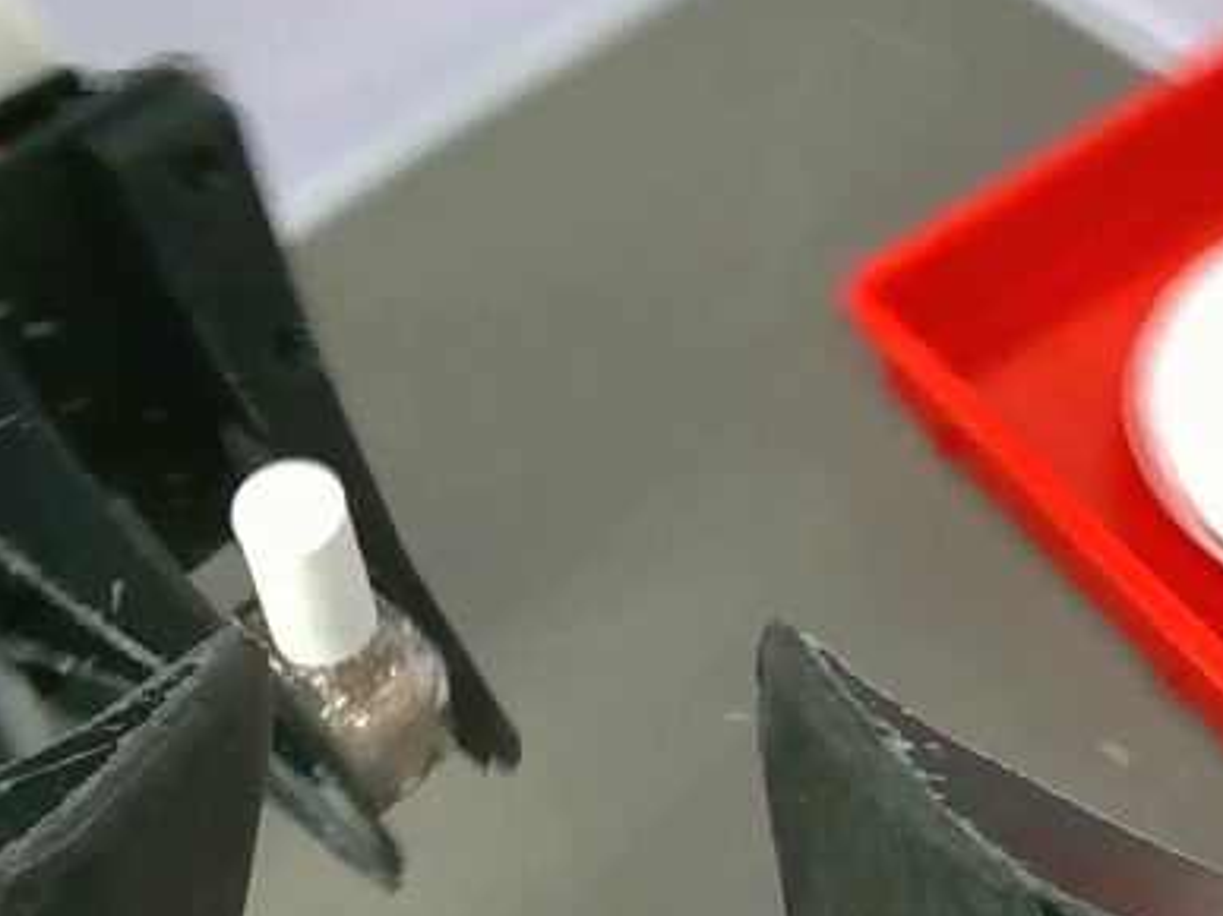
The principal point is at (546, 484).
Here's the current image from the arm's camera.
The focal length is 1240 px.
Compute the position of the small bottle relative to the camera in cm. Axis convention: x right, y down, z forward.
[-2.8, 3.0, 19.3]

